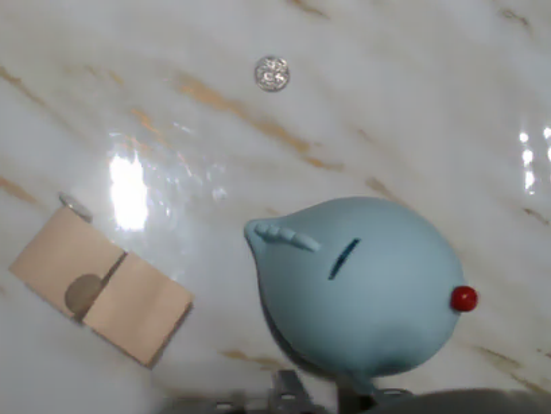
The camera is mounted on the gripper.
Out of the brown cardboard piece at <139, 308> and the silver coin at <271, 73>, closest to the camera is the brown cardboard piece.
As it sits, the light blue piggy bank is 109 millimetres tall.
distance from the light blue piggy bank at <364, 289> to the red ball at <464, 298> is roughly 51 millimetres
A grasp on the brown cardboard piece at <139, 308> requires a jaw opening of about 47 millimetres.
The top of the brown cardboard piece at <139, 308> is 48 millimetres above the work surface.
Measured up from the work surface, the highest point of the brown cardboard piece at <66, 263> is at 49 millimetres.
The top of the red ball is 112 millimetres above the work surface.
